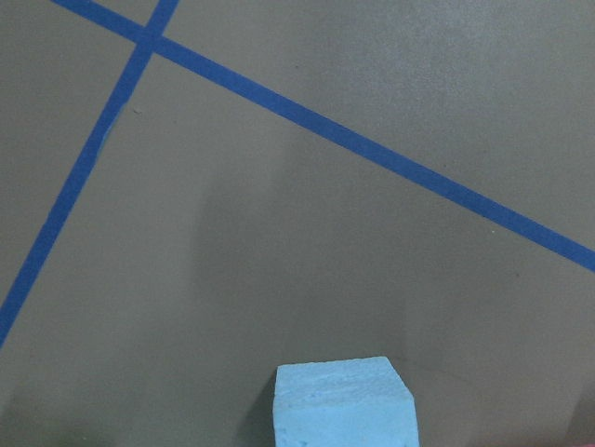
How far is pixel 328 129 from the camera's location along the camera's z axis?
23.5cm

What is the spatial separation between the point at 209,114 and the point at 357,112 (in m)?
0.08

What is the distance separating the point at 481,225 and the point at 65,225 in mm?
227

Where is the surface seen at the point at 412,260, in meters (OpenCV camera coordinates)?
(0.063, 0.021, 0.235)

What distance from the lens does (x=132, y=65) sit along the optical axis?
0.23 metres

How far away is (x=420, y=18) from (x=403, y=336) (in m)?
0.17

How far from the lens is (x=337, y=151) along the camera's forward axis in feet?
0.77

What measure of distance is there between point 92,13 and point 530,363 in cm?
30.7

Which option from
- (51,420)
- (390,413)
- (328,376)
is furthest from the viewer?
(51,420)

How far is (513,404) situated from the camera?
0.769ft

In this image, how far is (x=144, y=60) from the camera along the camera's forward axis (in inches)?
9.24

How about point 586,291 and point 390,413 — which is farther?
point 586,291

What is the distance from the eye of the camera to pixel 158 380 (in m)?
0.23

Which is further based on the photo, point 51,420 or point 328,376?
point 51,420

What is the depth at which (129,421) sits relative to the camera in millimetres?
233

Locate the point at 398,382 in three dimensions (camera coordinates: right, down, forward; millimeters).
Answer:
(46, 73, 195)

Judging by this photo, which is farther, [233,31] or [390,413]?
[233,31]

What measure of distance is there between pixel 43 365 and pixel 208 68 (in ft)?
0.61

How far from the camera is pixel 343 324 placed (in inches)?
9.23

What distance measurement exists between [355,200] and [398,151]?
0.117 ft

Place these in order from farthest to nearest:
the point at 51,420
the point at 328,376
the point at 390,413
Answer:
the point at 51,420 > the point at 328,376 > the point at 390,413

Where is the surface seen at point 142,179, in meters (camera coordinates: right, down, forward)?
(-0.085, -0.023, 0.234)

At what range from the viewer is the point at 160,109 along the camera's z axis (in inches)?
9.23
